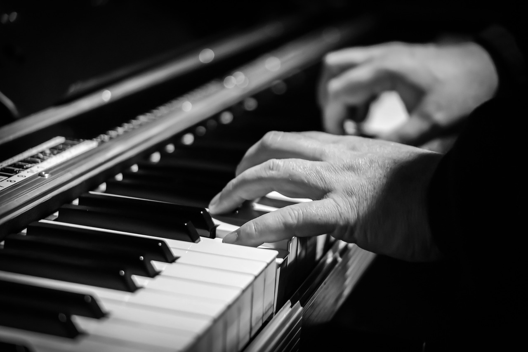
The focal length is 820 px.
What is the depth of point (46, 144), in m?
0.524
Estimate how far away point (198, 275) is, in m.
0.408
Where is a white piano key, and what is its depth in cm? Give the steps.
Position in the image: (241, 254)
Edge pixels: (173, 240), (274, 283)
Span in the image = sqrt((274 - 173)**2 + (283 - 240)**2) = 110 px
Real span ~ 5.8 cm
Depth = focal length * real span / span in the image = 820 * 5.8 / 110 = 43.2 cm
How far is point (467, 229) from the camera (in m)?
0.453
